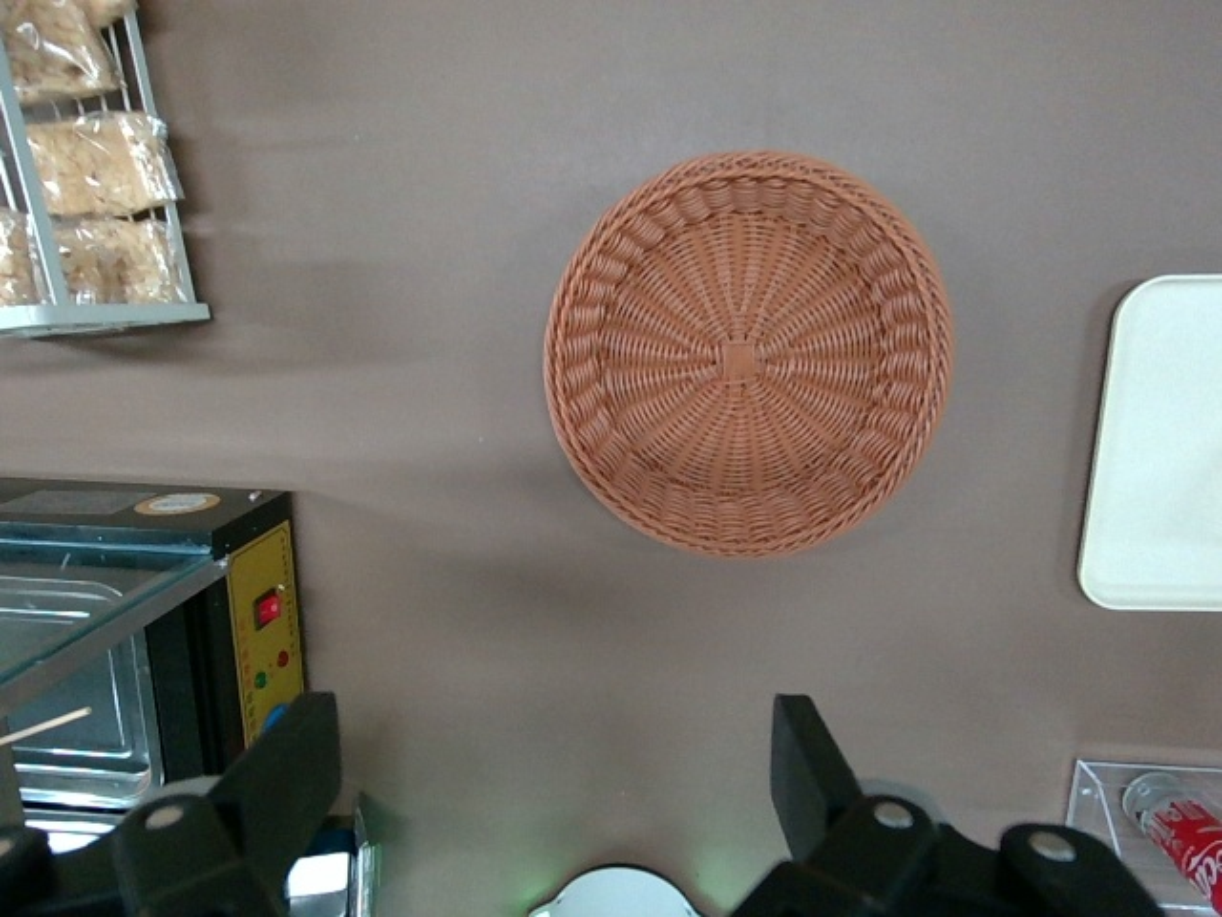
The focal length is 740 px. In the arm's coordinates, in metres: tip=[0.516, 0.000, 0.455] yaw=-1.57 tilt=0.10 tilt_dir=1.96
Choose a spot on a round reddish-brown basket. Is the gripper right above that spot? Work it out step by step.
Round reddish-brown basket: at (749, 348)
Spot straight below the gripper: (649, 422)
Error right in the picture ≈ 0.078 m
Error up in the picture ≈ 0.058 m
Picture right, in the arm's axes = (cos(yaw), sin(yaw)) = (cos(-1.57), sin(-1.57)) = (0.001, -1.000)
Picture up, in the arm's axes = (-sin(yaw), cos(yaw)) = (1.000, 0.001)
Move = error right × picture right + error up × picture up = 0.078 × (0.001, -1.000) + 0.058 × (1.000, 0.001) = (0.058, -0.078) m
Target = tip + move = (0.516, 0.000) + (0.058, -0.078) = (0.574, -0.078) m
Distance to move = √(0.058² + (-0.078)²) = 0.097 m
Lined up (within 0.02 m)? 0.097 ≥ 0.02, so no
